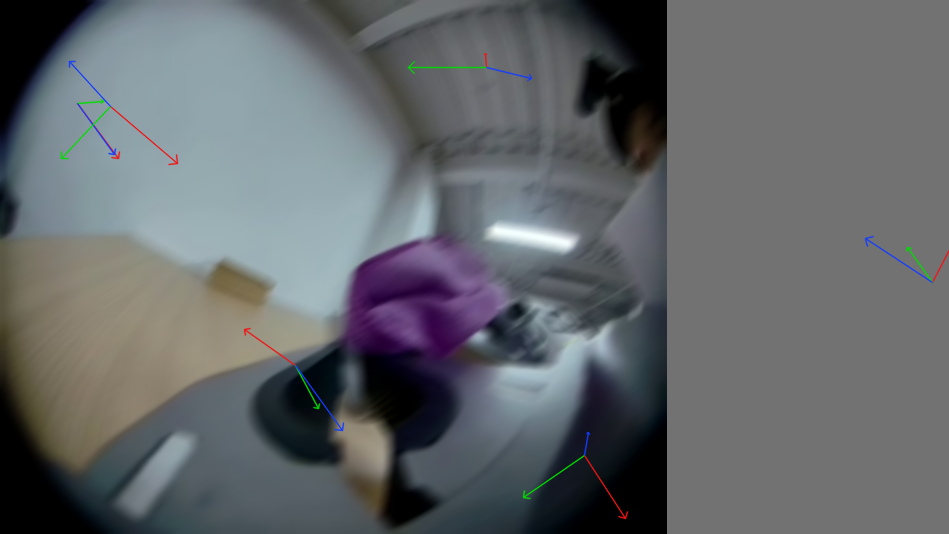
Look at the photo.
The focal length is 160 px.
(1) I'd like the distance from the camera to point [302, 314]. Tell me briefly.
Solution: Maybe 30.8 inches.
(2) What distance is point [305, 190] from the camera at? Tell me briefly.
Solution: It's roughly 31.6 inches from the lens.
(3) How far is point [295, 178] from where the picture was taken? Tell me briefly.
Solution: Maybe 29.5 inches.
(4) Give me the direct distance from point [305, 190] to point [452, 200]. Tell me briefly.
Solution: I'd say 93.0 inches.
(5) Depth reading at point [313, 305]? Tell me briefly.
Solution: Close to 37.5 inches.
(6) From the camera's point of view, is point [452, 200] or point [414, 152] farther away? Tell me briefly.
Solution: Point [452, 200], by depth.
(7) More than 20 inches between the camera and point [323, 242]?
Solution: yes
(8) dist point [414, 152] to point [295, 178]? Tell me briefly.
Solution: Around 53.6 inches, point to point.
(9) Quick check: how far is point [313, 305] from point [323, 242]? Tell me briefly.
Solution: Around 15.5 inches.
